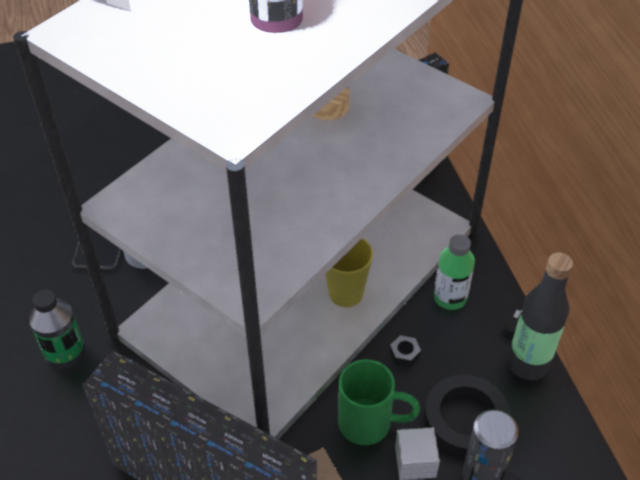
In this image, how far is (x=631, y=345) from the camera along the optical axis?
150.4 centimetres

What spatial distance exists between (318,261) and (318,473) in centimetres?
29.0

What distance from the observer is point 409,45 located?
300.1 centimetres

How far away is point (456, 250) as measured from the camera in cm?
127.4

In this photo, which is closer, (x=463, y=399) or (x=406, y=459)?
(x=406, y=459)

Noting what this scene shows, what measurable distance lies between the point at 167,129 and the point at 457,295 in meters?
0.635

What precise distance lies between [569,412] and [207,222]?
0.570m

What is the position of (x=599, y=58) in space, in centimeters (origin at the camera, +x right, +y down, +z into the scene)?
(43.8, -28.5, 140.3)

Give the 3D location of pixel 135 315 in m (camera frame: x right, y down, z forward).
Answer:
(-0.275, 0.113, 1.336)

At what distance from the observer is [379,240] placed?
1.430 metres

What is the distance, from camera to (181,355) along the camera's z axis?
128.9cm

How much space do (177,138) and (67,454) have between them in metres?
0.574

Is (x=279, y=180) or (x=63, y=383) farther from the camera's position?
(x=63, y=383)

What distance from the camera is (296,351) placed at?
1293 mm

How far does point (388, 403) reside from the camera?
115.6cm

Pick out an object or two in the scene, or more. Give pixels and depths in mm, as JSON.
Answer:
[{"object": "bottle", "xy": [56, 330], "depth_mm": 1229}]

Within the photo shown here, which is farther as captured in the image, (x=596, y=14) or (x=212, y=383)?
(x=596, y=14)

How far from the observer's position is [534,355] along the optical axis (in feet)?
4.046
